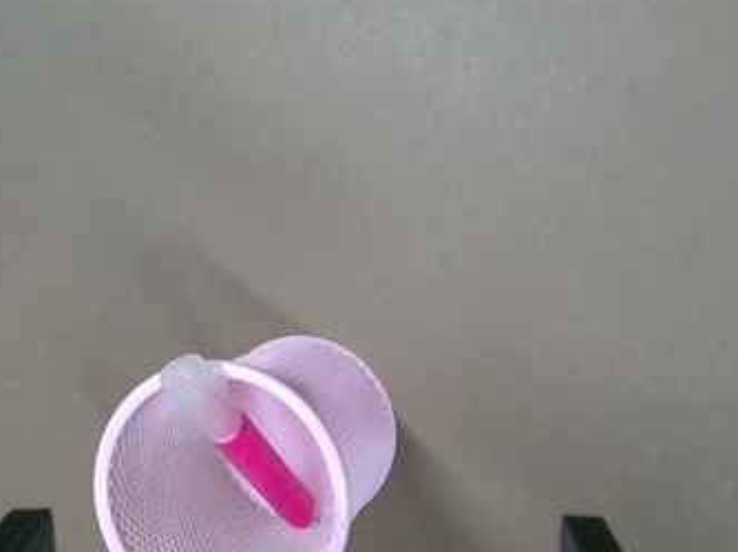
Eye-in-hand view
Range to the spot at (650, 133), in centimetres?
33.6
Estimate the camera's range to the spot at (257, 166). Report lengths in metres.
0.374
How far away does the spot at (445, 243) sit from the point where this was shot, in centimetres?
35.7
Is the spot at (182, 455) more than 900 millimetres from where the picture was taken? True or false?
false
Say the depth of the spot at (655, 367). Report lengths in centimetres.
34.1
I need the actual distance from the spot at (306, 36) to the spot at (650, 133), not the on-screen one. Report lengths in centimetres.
14.9
